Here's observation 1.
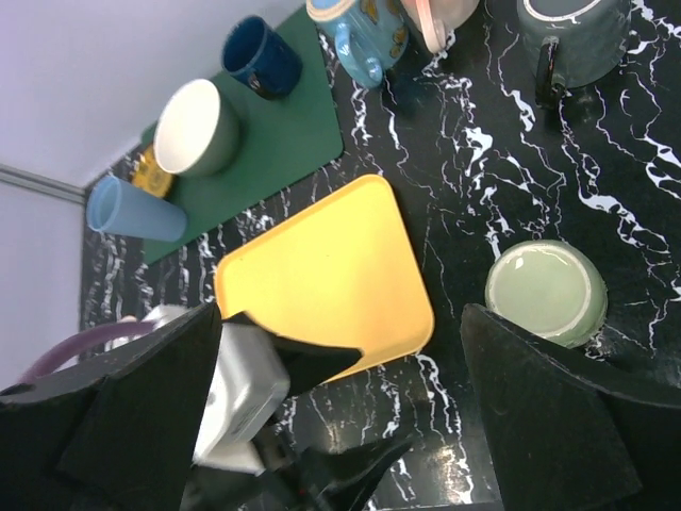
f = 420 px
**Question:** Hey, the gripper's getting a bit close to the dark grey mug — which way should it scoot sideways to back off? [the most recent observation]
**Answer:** left

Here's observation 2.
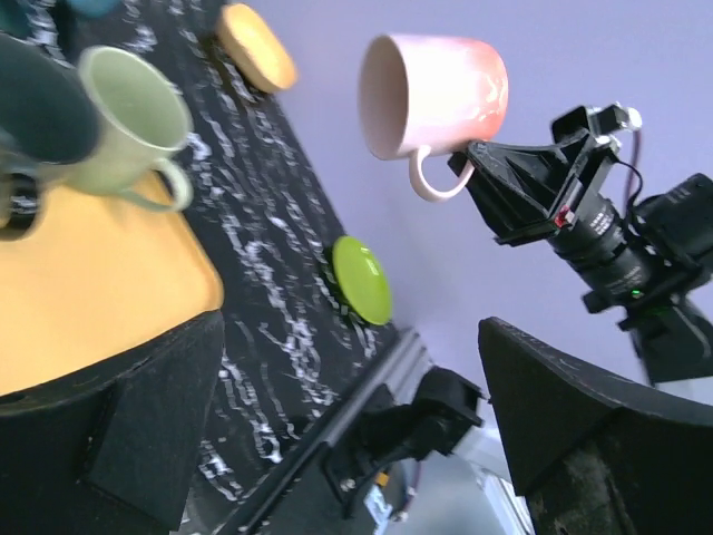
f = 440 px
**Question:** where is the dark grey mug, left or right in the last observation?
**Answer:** left

